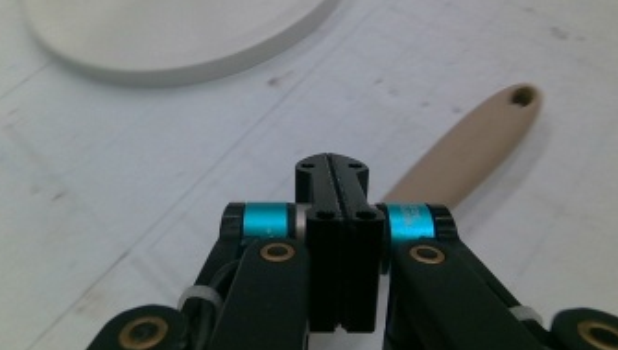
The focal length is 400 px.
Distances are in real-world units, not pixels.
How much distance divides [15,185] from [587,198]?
0.251m

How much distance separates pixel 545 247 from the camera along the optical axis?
0.513 ft

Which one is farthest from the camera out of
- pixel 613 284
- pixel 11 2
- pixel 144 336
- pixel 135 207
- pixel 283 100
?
pixel 11 2

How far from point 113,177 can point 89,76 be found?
0.069 m

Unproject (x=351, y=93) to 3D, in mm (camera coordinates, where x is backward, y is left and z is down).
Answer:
(-197, -20, -40)

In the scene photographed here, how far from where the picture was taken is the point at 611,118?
0.182 meters

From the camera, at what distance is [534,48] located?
0.667ft

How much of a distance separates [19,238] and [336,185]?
0.509 ft

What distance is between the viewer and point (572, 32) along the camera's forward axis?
0.207 metres

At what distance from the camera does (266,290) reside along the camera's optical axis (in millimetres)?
61

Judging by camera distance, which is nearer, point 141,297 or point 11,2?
point 141,297

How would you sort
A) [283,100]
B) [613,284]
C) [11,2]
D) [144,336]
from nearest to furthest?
[144,336], [613,284], [283,100], [11,2]

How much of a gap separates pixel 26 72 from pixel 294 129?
15.9 cm

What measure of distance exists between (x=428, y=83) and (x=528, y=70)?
4.8 centimetres

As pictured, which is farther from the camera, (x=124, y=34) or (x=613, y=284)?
(x=124, y=34)

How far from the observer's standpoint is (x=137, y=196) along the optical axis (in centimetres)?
17.6

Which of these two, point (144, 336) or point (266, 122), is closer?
point (144, 336)

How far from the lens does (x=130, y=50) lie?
0.672 feet

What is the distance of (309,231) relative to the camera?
8.1cm

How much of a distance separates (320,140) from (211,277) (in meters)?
0.120

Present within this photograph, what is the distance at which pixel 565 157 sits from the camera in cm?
17.4

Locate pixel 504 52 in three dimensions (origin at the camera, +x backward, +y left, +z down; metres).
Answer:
(-0.203, -0.098, -0.062)

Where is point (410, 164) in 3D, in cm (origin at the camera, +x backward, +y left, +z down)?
(-17.6, -4.4, -0.4)
